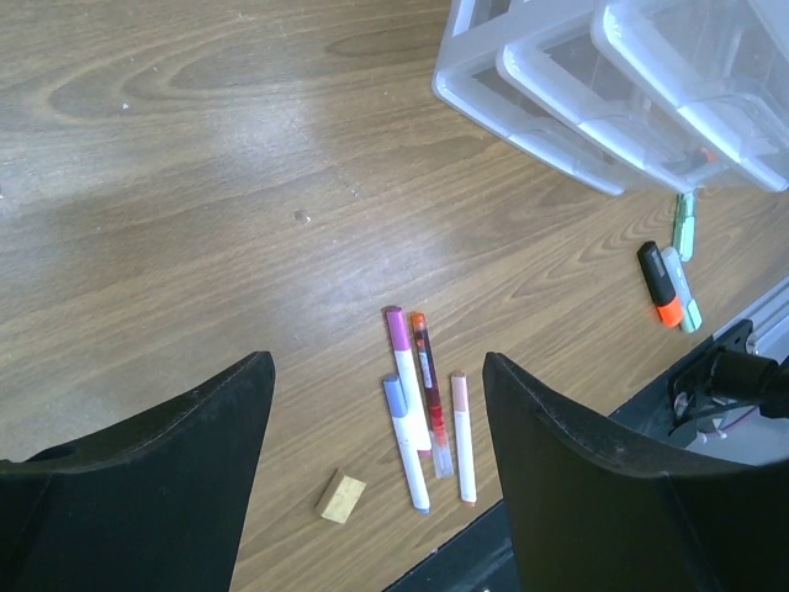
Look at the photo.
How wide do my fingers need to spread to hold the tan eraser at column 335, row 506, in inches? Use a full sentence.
A grasp on the tan eraser at column 335, row 506 requires a jaw opening of about 1.0 in.
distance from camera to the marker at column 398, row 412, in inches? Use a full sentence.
The marker at column 398, row 412 has a depth from the camera of 14.1 in.
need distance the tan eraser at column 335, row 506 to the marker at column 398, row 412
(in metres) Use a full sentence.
The distance from the tan eraser at column 335, row 506 to the marker at column 398, row 412 is 0.079 m.
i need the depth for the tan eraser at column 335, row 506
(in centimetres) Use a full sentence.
Along the camera's viewing axis, the tan eraser at column 335, row 506 is 33.8 cm out.
